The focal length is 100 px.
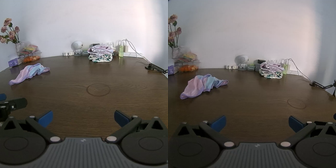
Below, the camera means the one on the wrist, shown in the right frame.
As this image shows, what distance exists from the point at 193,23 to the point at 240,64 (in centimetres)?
66.7

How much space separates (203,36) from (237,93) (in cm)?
73.8

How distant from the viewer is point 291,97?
0.382 metres

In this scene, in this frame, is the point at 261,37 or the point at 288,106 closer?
the point at 288,106

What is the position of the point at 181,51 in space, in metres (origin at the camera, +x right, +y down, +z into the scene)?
(-0.621, -0.301, 0.655)

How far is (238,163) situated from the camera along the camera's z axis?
0.038 m

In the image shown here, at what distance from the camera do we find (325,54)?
0.832 m

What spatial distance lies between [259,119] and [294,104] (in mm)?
160

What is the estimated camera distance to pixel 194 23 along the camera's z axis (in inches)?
27.21

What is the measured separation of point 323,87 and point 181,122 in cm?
79.0

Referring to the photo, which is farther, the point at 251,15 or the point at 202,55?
the point at 202,55

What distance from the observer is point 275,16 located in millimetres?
716

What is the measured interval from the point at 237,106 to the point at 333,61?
1.234m

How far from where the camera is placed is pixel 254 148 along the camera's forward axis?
51 mm

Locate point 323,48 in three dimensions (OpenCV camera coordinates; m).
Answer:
(0.778, -0.419, 0.813)

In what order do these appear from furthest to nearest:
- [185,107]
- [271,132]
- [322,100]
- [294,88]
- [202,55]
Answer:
1. [202,55]
2. [294,88]
3. [322,100]
4. [185,107]
5. [271,132]

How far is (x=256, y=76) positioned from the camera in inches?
25.40

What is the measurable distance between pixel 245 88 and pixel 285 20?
0.763 meters

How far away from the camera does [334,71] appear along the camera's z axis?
0.902 m

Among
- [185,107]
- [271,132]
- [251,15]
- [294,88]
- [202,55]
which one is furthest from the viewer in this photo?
[202,55]

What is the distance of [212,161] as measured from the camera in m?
0.037

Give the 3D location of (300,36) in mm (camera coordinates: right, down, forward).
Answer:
(458, -475, 782)

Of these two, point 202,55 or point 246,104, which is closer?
point 246,104
